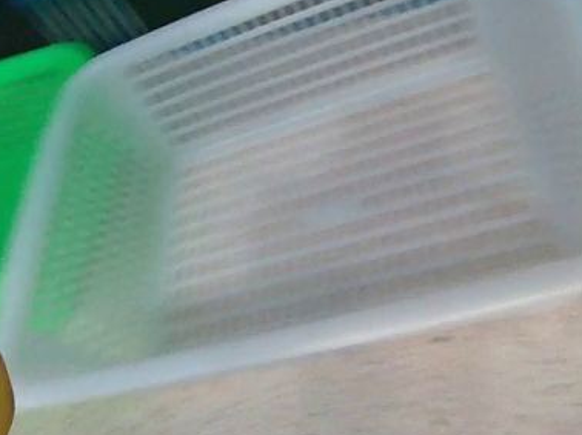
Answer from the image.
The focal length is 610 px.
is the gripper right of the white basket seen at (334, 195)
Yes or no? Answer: no
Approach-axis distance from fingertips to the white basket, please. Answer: approx. 29.5 cm
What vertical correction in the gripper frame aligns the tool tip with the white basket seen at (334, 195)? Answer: 13.8 cm down
